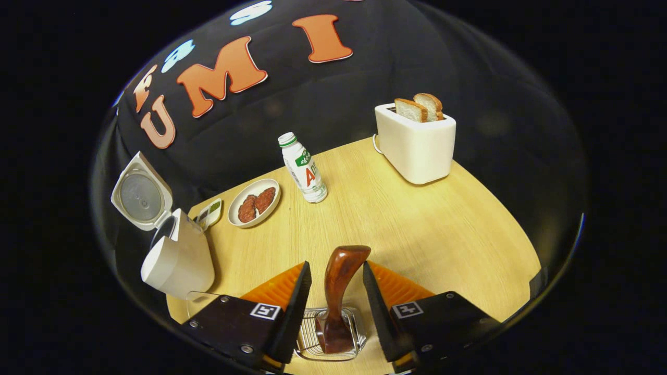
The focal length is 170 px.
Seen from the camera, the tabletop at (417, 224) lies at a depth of 282 millimeters.
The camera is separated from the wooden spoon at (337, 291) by 119 millimeters.
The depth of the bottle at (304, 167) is 345 millimeters.
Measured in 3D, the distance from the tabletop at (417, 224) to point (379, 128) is 287 millimeters.
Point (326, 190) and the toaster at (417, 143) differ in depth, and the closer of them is the toaster at (417, 143).
